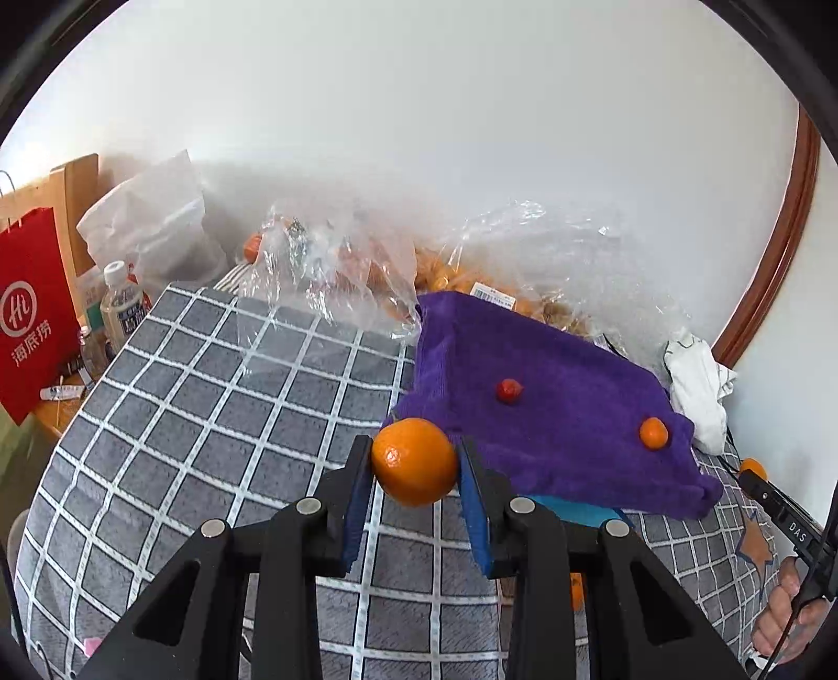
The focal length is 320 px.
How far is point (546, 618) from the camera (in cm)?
4.2
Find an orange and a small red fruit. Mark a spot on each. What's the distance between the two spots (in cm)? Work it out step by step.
Orange: pixel (414, 459), depth ≈ 10.1 cm
Small red fruit: pixel (507, 391), depth ≈ 28.1 cm
Gap across the image ≈ 8.4 cm
Depth gap = 28.1 − 10.1 = 18.0 cm
Distance = √(gap across the image² + depth gap²) = √(8.4² + 18.0²) = 19.9 cm
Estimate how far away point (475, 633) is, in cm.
13.6
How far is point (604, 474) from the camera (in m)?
0.213
